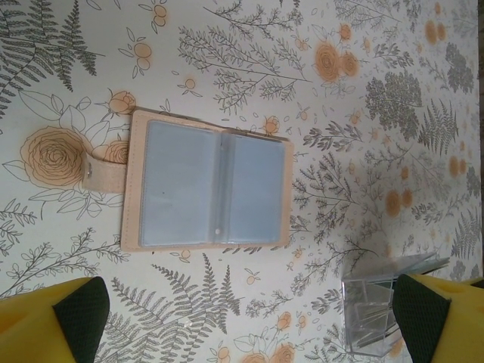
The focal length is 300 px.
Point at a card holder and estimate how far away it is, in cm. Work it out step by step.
Pixel: (209, 185)
Edges: (204, 247), (213, 125)
Size in pixels = √((213 - 204)² + (247 - 125)²) = 122 px
Physical size ≈ 10.3 cm
Distance from the camera = focal length · physical size / size in pixels = 300 · 10.3 / 122 = 25.3 cm
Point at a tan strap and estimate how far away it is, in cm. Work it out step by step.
Pixel: (104, 177)
Edges: (101, 191), (105, 162)
Size in pixels = √((105 - 101)² + (191 - 162)²) = 29 px
Physical size ≈ 2.1 cm
Distance from the camera = focal length · physical size / size in pixels = 300 · 2.1 / 29 = 21.7 cm
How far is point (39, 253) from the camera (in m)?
0.186
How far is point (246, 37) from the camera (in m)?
0.276
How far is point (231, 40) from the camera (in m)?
0.266
